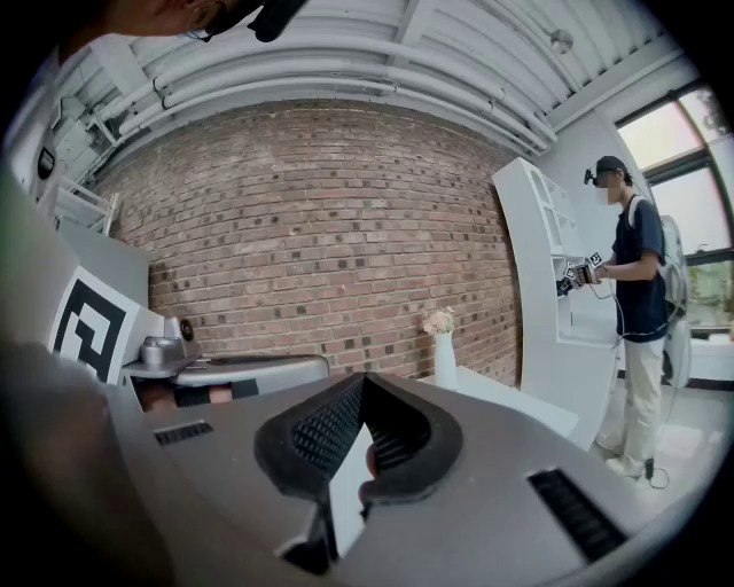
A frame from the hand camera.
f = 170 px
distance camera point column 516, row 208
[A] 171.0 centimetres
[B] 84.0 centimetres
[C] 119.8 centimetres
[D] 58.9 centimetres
[B] 84.0 centimetres
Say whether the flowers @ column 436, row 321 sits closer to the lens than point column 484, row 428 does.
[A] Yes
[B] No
[B] No
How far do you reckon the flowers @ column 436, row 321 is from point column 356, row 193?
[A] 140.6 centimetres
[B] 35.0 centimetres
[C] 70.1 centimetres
[C] 70.1 centimetres
